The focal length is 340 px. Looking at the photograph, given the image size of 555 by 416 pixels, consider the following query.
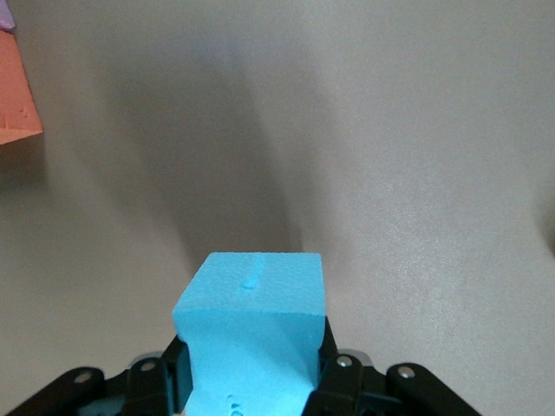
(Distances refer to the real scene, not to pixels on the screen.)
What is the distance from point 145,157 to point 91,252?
0.253ft

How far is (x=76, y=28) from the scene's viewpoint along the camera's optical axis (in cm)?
20.3

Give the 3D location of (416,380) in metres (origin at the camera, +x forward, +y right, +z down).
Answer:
(0.101, 0.042, 0.052)

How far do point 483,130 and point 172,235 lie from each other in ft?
0.641

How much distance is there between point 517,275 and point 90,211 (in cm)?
26.9

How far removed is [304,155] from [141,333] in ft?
0.539

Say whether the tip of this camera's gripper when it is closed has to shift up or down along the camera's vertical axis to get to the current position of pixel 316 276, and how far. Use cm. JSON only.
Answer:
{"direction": "up", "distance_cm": 3.0}

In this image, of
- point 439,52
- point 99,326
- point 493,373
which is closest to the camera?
point 439,52

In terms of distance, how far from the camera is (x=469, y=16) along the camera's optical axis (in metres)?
0.177

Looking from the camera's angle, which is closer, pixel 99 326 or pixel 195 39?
pixel 195 39

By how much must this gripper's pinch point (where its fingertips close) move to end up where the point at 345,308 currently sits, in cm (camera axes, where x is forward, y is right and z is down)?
(4.7, 5.2, 0.3)

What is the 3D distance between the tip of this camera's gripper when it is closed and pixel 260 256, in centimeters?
3.7

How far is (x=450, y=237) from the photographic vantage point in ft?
0.643

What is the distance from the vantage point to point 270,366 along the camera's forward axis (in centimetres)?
12.7

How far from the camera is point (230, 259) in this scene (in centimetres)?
16.9

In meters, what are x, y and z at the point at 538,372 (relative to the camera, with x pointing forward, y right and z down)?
(0.202, 0.157, 0.099)

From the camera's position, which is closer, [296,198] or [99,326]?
[296,198]

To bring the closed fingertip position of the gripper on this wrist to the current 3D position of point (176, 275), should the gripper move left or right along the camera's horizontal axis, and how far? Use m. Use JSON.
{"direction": "left", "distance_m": 0.057}

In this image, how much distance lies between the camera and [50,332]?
24.0 centimetres

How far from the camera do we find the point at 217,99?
0.653 ft

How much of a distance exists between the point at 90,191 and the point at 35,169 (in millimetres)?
42

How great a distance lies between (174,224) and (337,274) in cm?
10.8

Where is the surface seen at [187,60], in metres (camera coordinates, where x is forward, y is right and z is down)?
(0.197, -0.054, -0.088)

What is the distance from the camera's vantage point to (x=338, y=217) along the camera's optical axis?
0.202m

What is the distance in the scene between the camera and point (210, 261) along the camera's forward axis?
0.548 feet

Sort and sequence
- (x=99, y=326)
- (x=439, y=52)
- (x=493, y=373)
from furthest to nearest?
(x=99, y=326), (x=493, y=373), (x=439, y=52)

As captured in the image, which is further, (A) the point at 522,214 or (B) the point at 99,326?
(B) the point at 99,326
